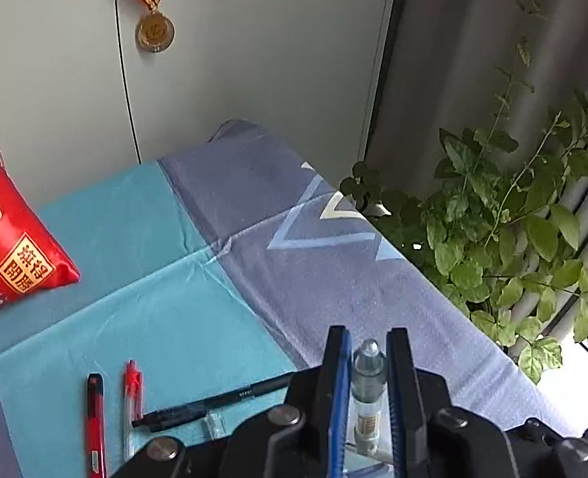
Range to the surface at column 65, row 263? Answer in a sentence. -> Its depth is about 0.332 metres.
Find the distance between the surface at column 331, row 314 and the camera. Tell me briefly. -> 0.331 metres from the camera.
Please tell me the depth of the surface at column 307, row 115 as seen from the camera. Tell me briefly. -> Estimated at 0.816 metres.
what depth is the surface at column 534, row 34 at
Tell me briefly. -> Looks like 0.508 metres.
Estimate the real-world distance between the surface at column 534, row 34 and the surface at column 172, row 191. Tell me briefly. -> Straight line: 0.606 metres.
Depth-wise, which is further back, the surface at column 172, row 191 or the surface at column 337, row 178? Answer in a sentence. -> The surface at column 337, row 178 is further.
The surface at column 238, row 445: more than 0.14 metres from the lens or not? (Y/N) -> N
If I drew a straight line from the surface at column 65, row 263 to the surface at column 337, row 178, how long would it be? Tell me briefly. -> Around 0.767 metres, point to point.
